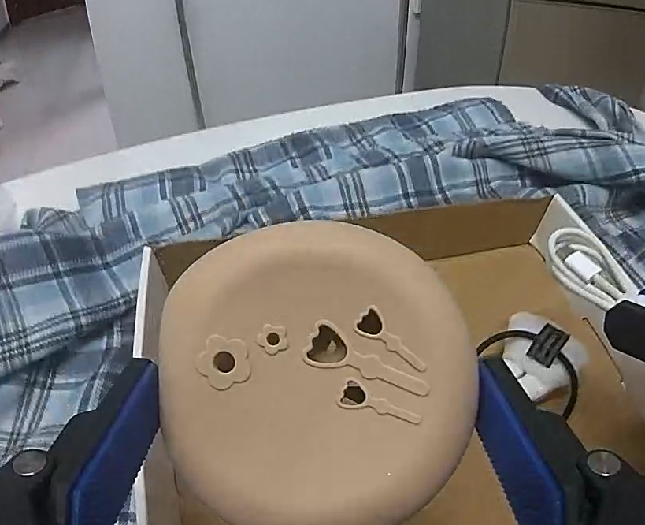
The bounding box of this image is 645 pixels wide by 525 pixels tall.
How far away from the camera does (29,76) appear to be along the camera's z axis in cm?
227.2

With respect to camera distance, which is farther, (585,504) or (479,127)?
(479,127)

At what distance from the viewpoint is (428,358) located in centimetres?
10.7

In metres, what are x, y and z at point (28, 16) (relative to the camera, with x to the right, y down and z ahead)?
(-2.354, -1.929, 2.971)

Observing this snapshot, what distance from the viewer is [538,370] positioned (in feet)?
0.675

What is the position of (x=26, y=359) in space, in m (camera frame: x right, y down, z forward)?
(-0.151, 0.052, 0.211)

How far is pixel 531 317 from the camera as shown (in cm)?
22.3

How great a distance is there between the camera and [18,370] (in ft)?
0.698

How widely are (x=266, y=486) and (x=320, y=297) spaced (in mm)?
45

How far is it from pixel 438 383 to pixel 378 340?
17 millimetres

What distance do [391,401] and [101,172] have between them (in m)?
0.326

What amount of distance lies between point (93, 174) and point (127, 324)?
15.9 centimetres

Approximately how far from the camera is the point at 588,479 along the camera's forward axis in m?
0.069

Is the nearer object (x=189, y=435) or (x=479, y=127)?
(x=189, y=435)

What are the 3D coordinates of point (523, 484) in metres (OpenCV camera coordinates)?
(0.038, 0.043, 0.080)

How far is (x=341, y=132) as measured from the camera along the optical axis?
1.267 feet

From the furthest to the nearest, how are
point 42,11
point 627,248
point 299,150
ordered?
point 42,11 > point 299,150 > point 627,248

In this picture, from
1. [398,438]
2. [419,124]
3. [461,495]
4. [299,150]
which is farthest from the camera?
[419,124]

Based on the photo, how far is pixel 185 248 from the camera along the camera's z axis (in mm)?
238

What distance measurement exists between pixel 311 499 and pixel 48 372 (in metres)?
0.192

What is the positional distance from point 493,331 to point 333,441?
172 mm

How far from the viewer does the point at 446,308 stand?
11.3 centimetres

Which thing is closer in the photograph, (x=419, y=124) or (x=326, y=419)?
(x=326, y=419)
